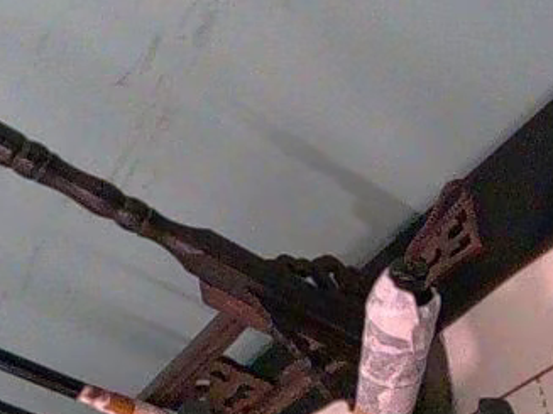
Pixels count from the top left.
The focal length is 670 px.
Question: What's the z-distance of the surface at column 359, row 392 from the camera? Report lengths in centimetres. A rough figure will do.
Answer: 15 cm

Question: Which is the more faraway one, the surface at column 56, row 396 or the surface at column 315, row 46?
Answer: the surface at column 56, row 396

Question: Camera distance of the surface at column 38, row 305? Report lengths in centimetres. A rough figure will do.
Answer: 48 cm

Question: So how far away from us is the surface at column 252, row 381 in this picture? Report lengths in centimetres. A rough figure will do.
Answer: 32 cm

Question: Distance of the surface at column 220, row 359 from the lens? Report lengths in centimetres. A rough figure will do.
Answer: 31 cm

